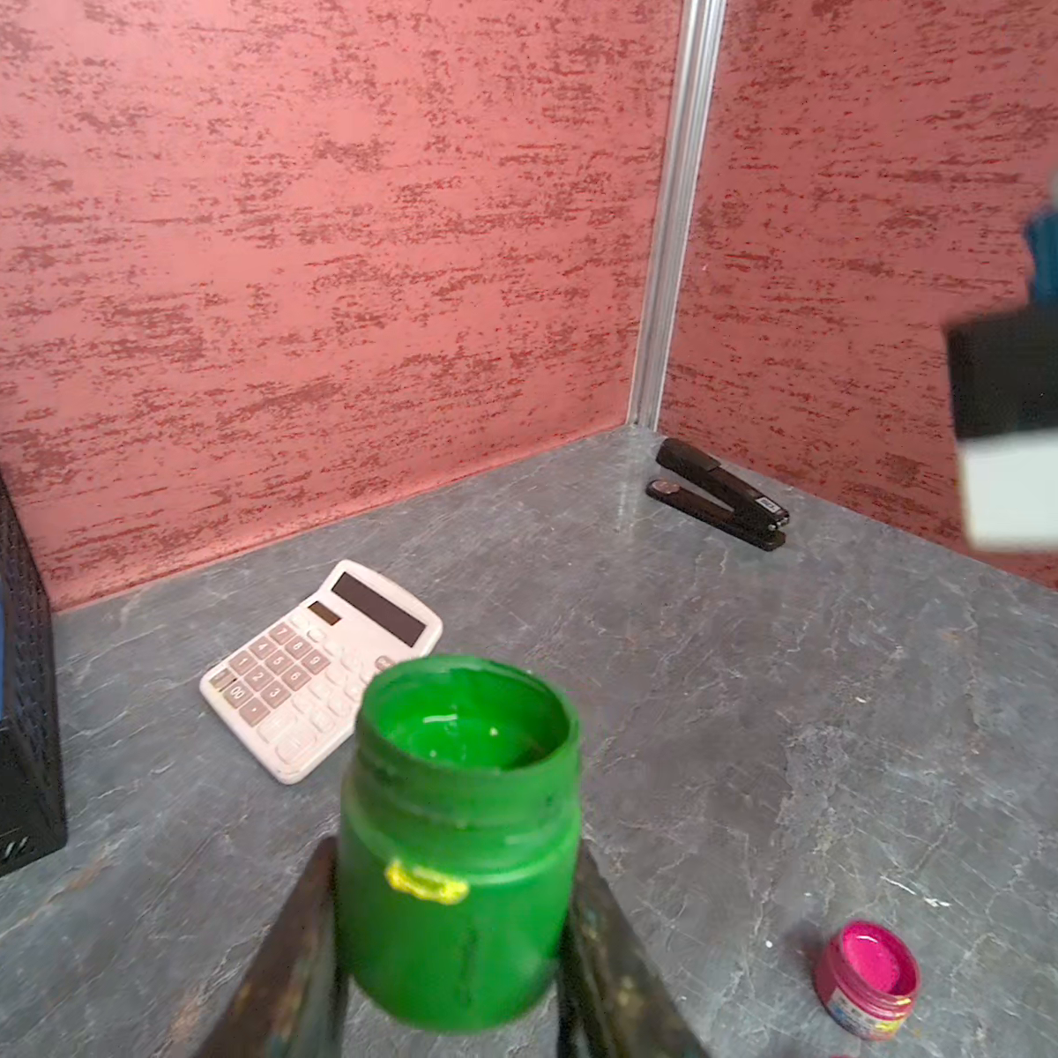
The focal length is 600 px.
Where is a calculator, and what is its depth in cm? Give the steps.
Position in the image: (320, 668)
Edges: (240, 739), (406, 590)
Size in pixels = √((406 − 240)² + (739 − 590)²) = 223 px
Physical size ≈ 14.8 cm
Depth = focal length × physical size / size in pixels = 600 × 14.8 / 223 = 39.8 cm
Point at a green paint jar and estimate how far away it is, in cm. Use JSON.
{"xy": [458, 824], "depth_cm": 6.4}
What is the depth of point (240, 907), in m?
0.306
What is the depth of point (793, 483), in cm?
76.3
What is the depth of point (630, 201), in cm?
74.8
